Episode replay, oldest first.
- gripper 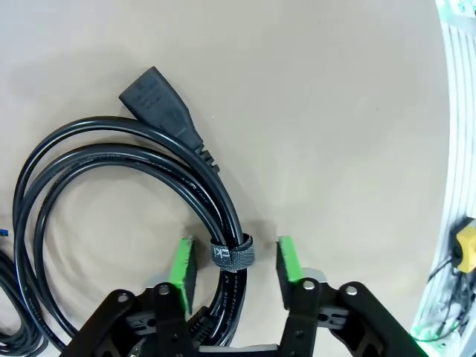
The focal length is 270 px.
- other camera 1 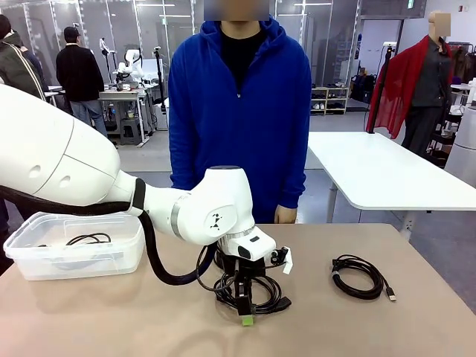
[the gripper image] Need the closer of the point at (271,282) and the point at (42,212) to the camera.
The point at (42,212)
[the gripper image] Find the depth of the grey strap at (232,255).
12.7 centimetres
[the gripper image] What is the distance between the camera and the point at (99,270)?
14.9 centimetres
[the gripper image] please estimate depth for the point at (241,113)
14.0 centimetres
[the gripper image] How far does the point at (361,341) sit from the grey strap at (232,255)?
7.2 centimetres
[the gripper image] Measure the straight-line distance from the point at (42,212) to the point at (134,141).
7.2 centimetres
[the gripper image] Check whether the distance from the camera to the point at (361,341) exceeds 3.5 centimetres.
Yes
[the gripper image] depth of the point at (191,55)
12.9 centimetres
